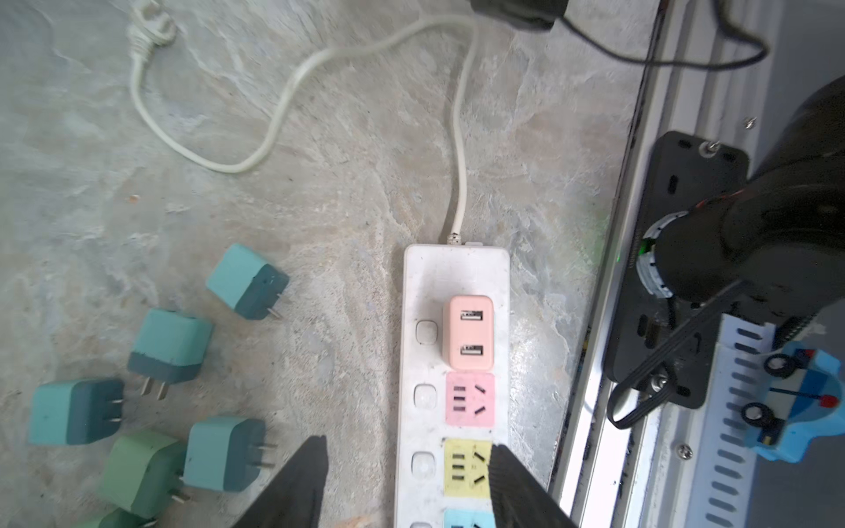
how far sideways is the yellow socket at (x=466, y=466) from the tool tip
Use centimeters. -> right: 4.2 centimeters
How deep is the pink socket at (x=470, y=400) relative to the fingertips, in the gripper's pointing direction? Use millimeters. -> about 88 millimeters
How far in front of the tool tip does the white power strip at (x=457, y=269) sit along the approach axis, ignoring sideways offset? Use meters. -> about 0.136 meters
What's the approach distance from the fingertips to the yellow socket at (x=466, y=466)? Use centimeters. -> about 6.5 centimeters
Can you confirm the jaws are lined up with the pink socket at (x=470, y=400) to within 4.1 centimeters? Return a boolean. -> false
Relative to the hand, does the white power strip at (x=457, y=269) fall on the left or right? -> right
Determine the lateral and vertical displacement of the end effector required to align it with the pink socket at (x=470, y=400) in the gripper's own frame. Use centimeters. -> right: 4.5 centimeters / down: 7.5 centimeters
